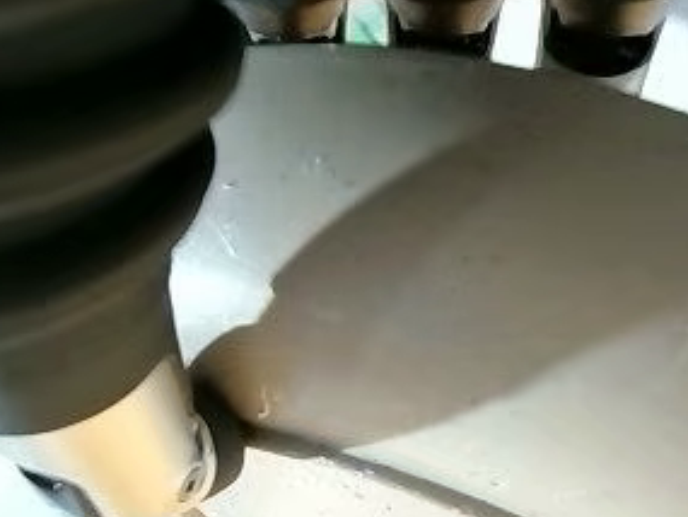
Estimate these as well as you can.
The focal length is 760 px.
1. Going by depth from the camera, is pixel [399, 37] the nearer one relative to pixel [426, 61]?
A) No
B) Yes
A) No
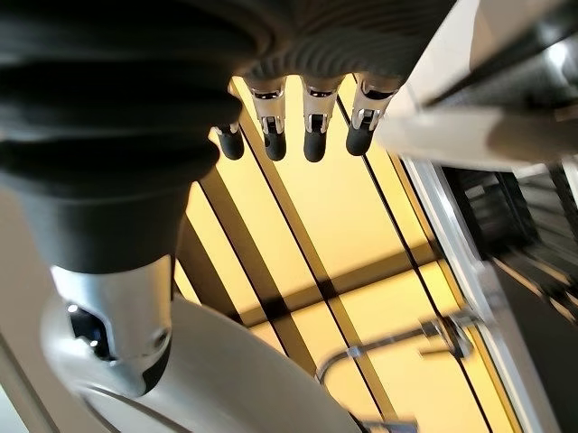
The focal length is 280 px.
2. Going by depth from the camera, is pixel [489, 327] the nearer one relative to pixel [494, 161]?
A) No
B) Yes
A) No
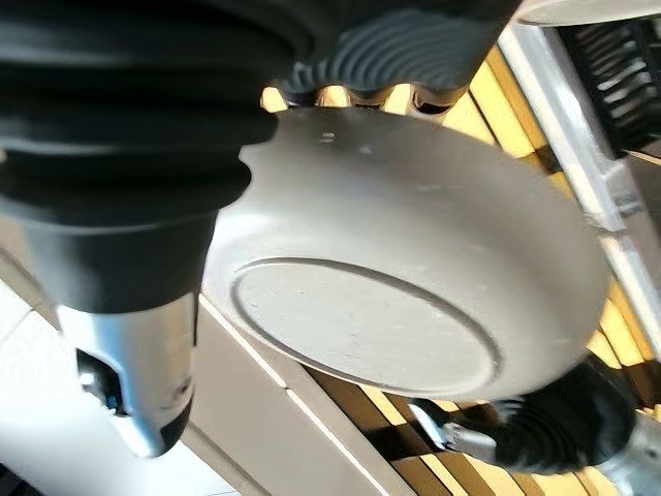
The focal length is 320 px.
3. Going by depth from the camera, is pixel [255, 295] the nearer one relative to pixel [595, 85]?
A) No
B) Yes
B) Yes
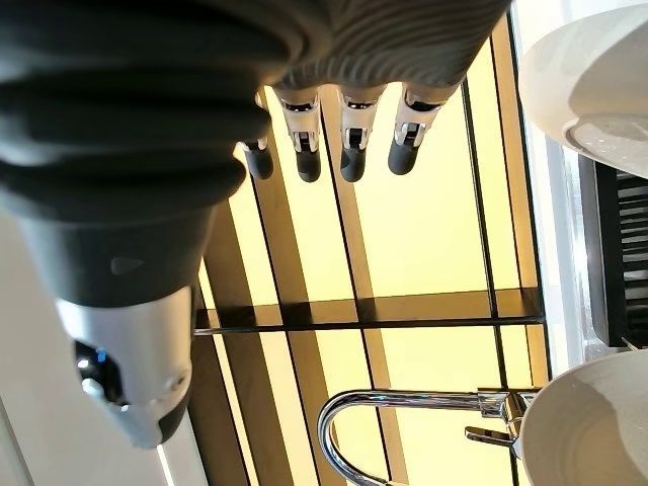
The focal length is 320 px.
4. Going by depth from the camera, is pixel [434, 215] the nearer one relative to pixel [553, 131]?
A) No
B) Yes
A) No
